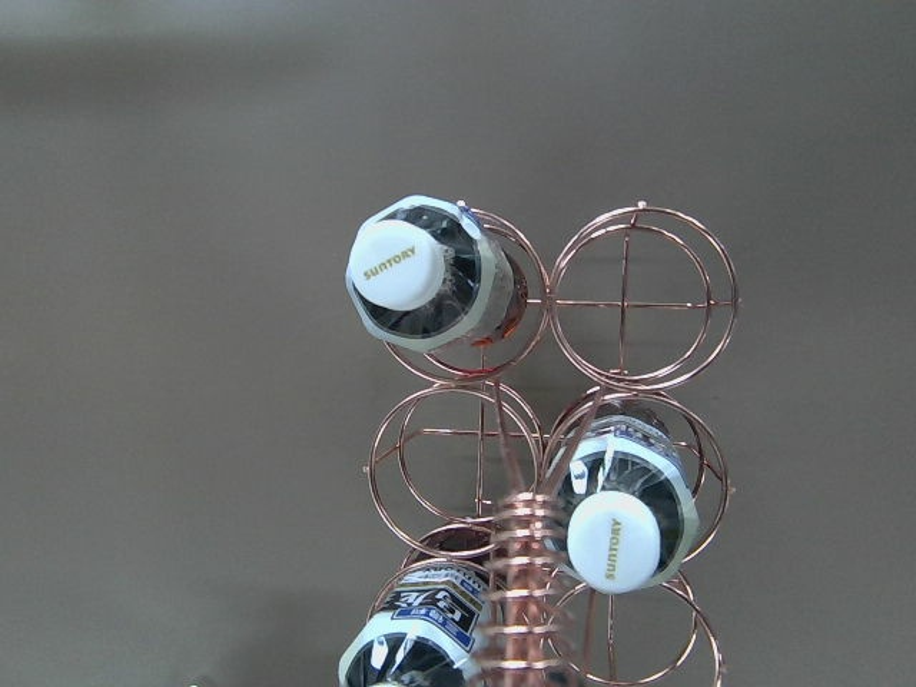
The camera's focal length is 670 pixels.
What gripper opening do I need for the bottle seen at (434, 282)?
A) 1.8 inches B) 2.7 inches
B) 2.7 inches
